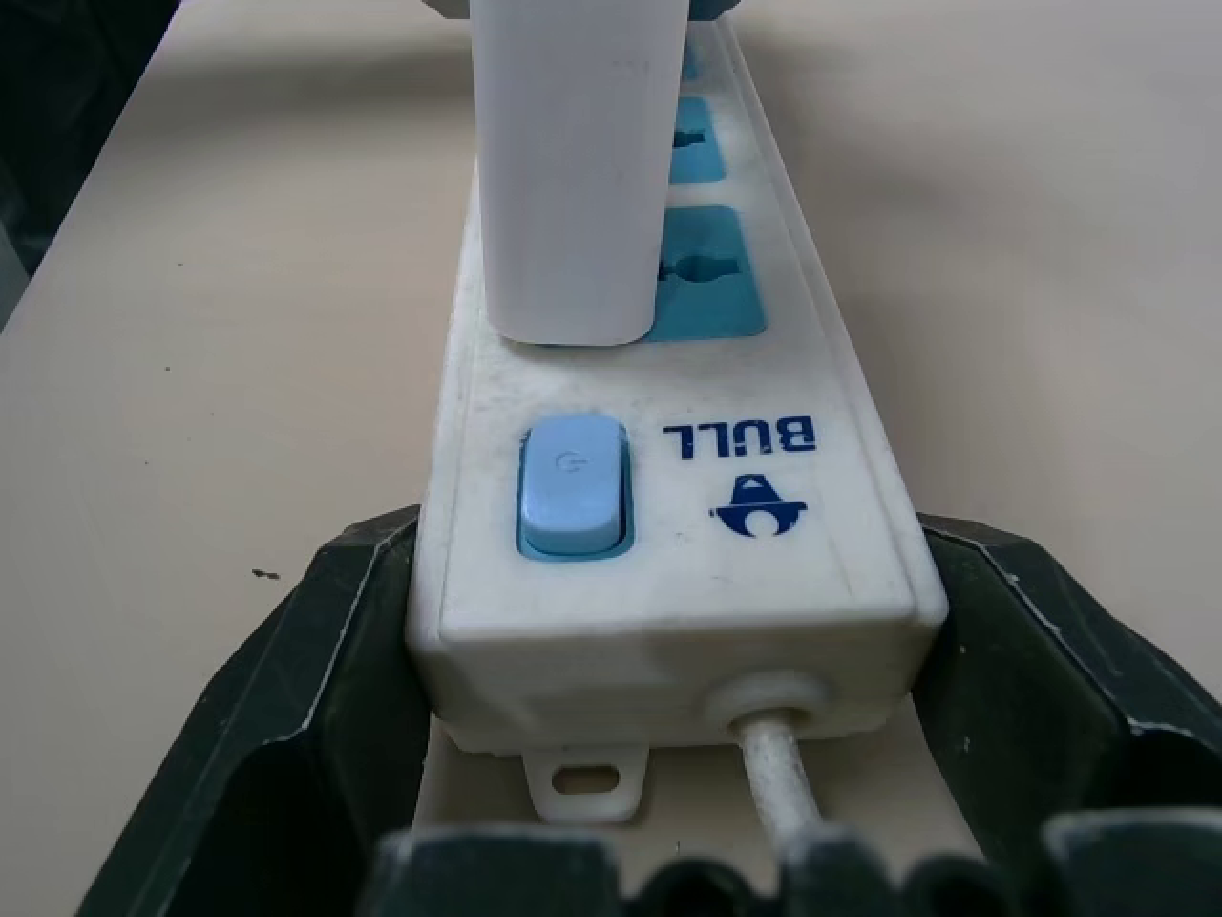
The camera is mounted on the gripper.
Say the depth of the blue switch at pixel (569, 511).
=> 0.077 meters.
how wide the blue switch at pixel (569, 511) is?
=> 0.011 meters.
